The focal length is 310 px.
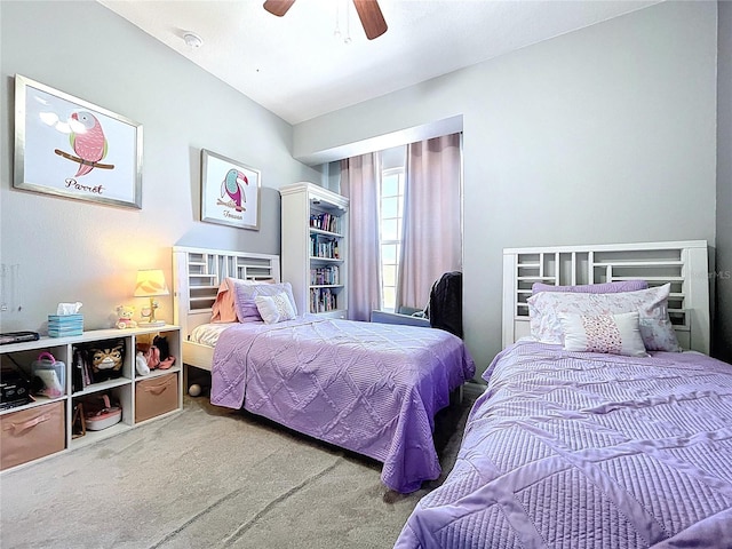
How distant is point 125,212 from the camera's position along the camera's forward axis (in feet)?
7.65

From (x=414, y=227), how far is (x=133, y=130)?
266 centimetres

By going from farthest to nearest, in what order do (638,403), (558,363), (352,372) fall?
(352,372)
(558,363)
(638,403)

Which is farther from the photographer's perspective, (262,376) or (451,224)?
(451,224)

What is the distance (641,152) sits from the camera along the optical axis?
84.9 inches

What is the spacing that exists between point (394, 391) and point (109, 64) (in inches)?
116

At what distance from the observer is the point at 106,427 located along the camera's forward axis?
2010 millimetres

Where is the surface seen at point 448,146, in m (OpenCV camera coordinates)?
(0.89, -1.37, 3.37)

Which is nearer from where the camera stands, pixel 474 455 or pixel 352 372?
pixel 474 455

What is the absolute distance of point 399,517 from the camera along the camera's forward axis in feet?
4.27

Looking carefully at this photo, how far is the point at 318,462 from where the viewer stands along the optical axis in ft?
5.57

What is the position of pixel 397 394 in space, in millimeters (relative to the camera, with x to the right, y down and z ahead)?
(155, 590, 1552)

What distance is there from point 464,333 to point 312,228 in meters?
1.99

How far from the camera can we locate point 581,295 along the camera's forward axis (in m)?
1.92

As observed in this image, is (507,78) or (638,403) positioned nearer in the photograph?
(638,403)

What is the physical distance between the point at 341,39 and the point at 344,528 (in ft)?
10.2

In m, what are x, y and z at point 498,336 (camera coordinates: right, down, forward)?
(1.10, 0.52, 2.61)

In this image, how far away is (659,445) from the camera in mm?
725

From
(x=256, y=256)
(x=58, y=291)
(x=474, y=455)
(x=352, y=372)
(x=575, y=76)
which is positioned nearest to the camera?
(x=474, y=455)

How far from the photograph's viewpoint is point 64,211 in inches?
79.9

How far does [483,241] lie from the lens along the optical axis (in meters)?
2.69

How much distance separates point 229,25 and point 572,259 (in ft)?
10.1

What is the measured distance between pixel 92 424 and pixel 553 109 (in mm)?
3881
